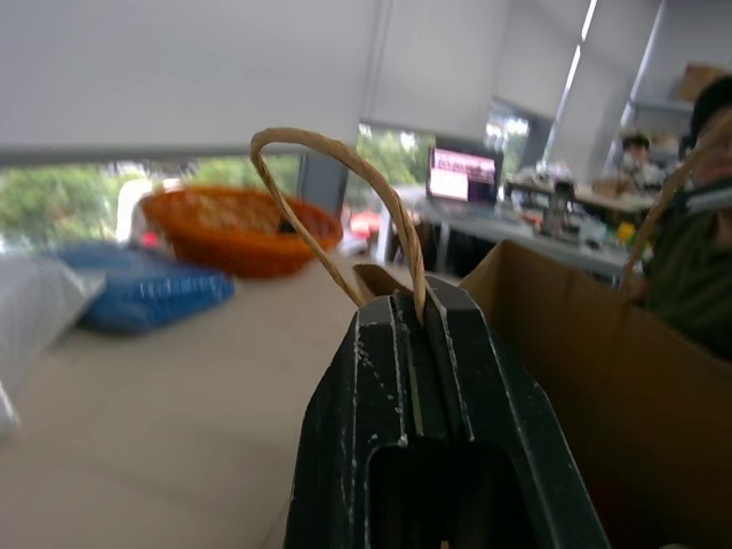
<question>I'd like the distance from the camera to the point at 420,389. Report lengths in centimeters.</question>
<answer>About 6.4 centimeters.</answer>
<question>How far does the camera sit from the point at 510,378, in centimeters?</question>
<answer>About 6.3 centimeters.</answer>
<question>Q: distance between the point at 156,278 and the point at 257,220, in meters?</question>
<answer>About 0.296 meters.</answer>
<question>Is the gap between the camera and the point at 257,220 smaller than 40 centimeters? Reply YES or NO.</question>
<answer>NO.</answer>
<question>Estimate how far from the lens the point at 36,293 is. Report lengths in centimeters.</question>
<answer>About 34.8 centimeters.</answer>
